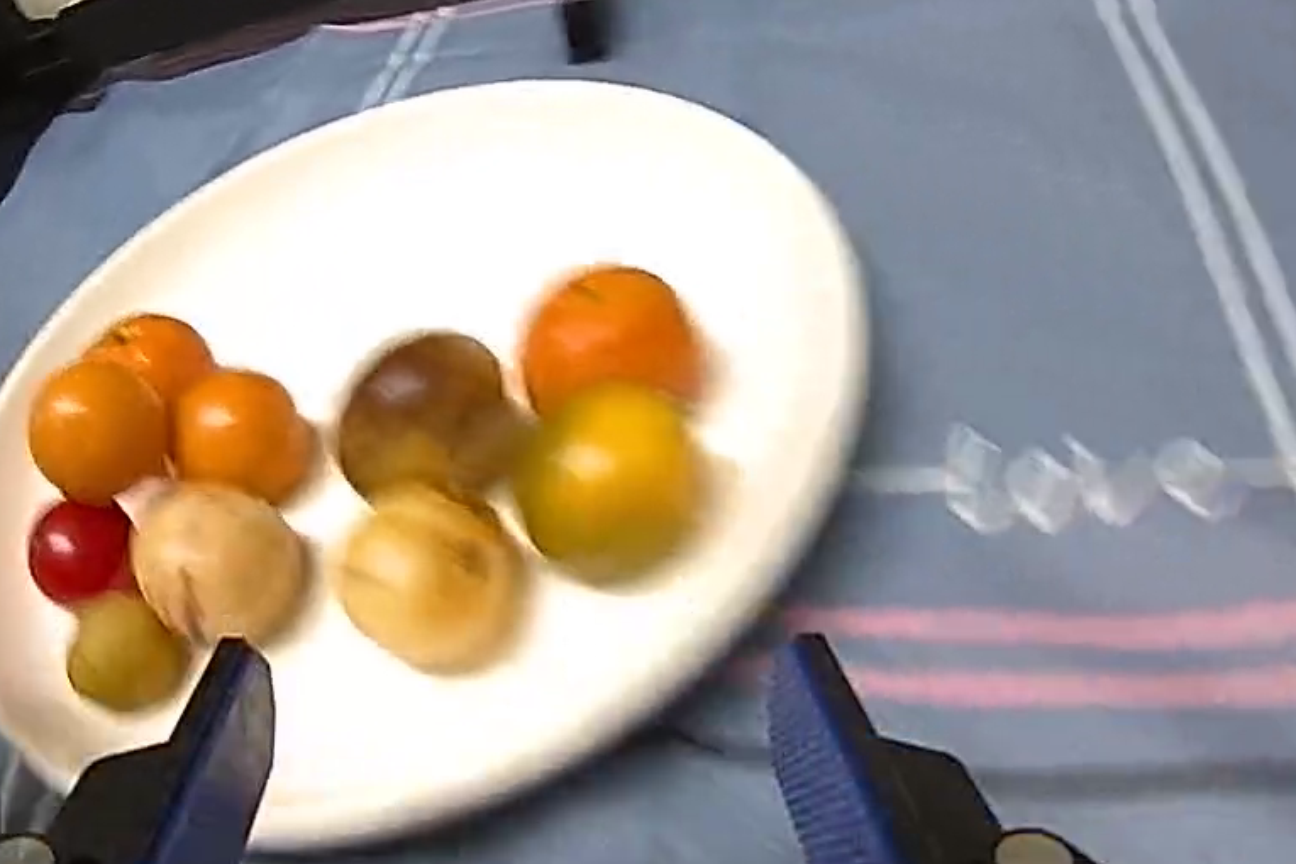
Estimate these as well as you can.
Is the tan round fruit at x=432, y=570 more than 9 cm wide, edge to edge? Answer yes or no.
no

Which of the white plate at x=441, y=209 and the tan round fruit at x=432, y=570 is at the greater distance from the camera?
The white plate sits farther back.

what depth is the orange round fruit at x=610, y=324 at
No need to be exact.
Its depth is about 24 cm.

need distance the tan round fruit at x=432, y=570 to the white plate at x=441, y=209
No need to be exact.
Around 16 cm, point to point.

